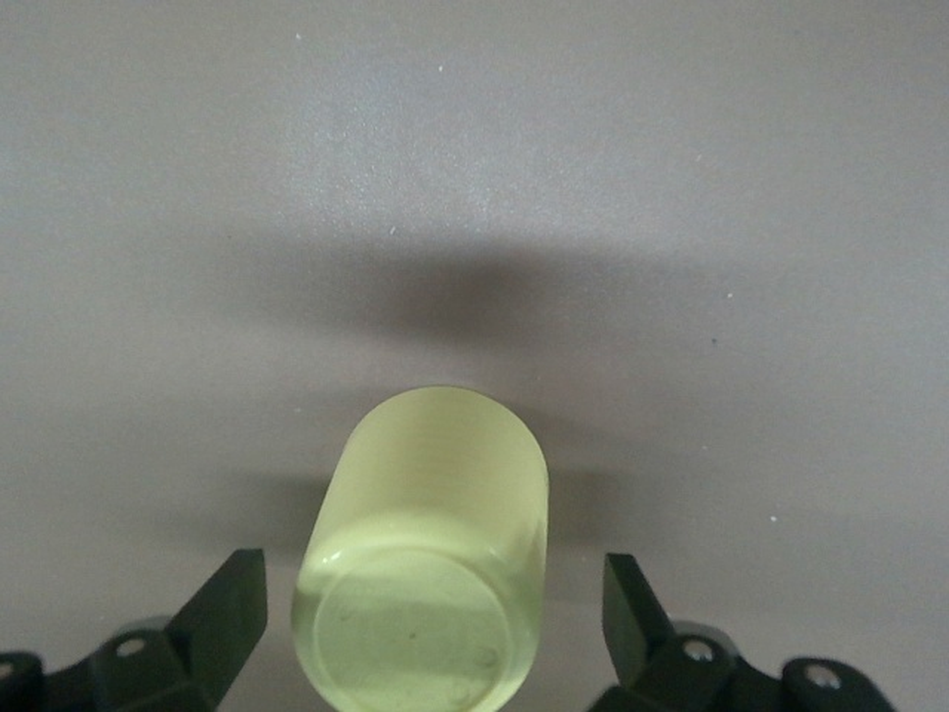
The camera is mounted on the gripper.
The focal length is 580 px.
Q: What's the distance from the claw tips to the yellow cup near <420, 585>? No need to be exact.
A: About 4 cm.
